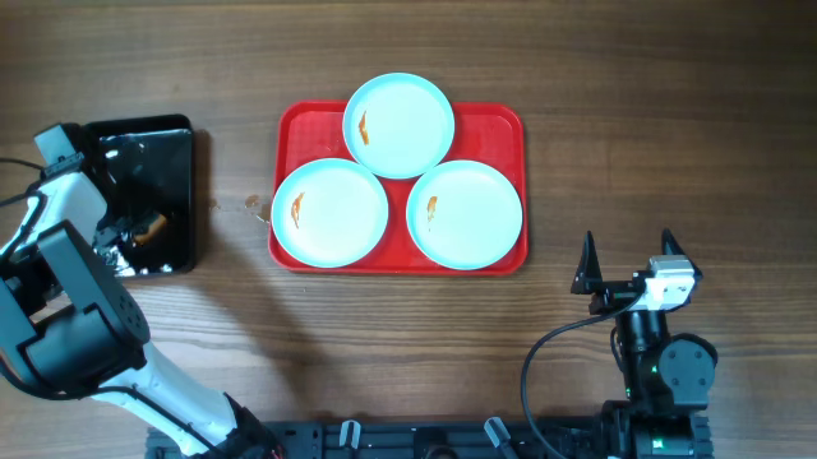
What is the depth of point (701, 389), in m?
0.579
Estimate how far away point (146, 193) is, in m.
0.847
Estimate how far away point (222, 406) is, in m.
0.676
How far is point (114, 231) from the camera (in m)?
0.834
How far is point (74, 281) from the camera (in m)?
0.477
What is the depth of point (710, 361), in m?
0.589
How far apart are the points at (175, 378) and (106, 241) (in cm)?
33.0
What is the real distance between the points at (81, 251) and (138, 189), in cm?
39.6
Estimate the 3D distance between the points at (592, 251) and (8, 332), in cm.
60.4
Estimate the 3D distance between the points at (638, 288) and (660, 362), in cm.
11.6
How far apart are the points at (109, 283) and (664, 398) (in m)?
0.545
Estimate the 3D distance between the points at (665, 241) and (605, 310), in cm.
12.0
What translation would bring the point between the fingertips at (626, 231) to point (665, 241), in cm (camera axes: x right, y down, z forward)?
4.9, 1.3, -0.4
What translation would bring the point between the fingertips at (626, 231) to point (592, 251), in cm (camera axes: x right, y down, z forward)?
-5.2, 2.5, -2.9
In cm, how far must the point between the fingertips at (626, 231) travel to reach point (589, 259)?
7.7
